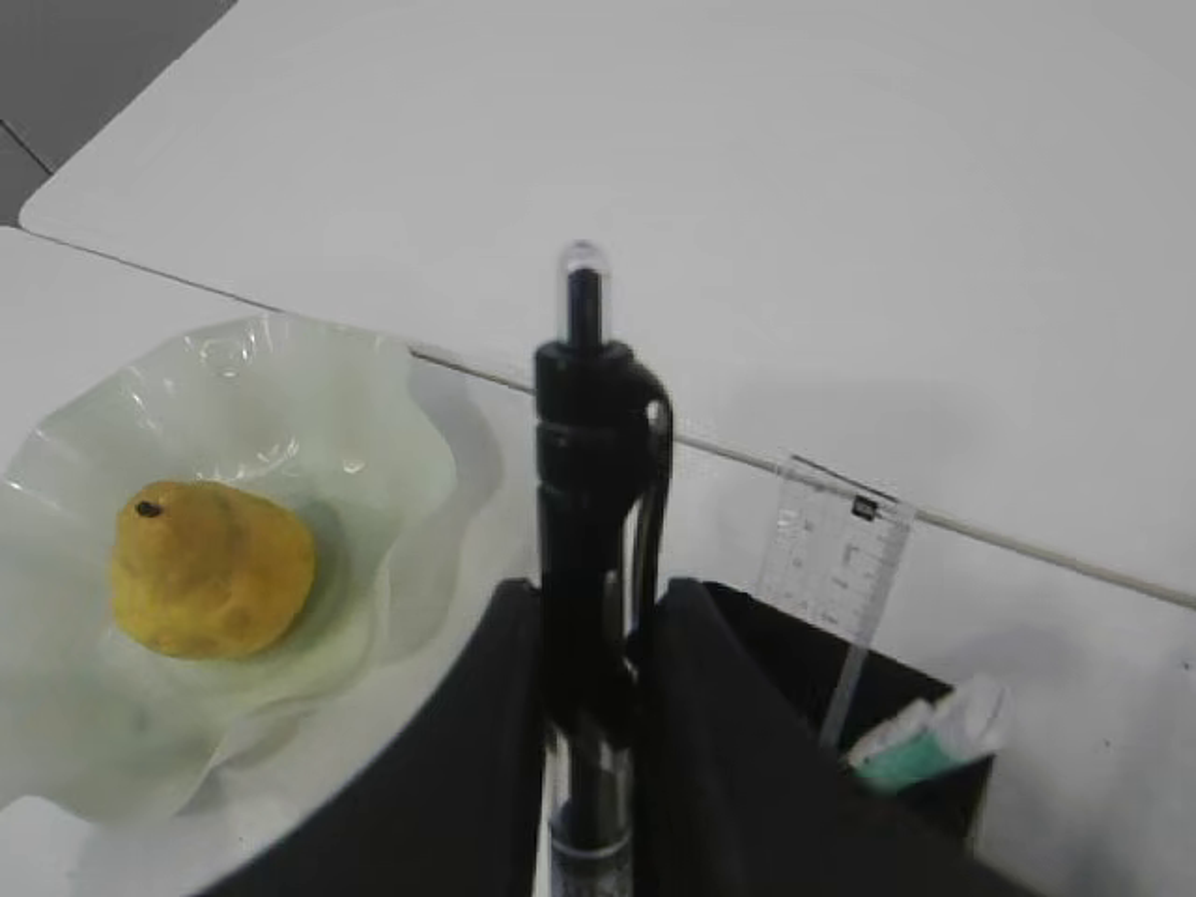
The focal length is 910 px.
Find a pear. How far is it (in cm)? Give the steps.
Location: (206, 570)
Edges: (201, 659), (223, 485)
Size in pixels = √((223 - 201)² + (659 - 485)²) = 175 px
Real size ≈ 6.6 cm
Distance from the camera = focal length · real size / size in pixels = 910 · 6.6 / 175 = 34.3 cm
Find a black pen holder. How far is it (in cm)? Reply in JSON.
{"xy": [797, 645], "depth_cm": 21.9}
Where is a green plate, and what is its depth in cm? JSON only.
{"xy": [385, 423], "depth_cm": 38.8}
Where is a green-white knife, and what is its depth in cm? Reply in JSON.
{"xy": [929, 737], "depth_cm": 19.1}
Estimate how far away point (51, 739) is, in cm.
34.6
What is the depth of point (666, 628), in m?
0.100
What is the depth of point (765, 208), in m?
0.454
